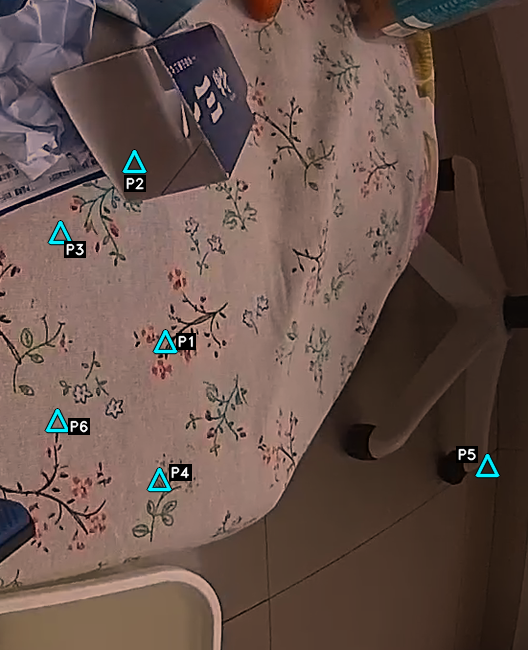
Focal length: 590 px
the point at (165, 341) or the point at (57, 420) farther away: The point at (165, 341)
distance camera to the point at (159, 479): 28.1 centimetres
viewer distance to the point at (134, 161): 20.2 centimetres
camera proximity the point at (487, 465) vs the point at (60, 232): The point at (60, 232)
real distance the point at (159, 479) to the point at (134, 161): 15.6 centimetres
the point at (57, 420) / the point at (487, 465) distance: 117.2 centimetres
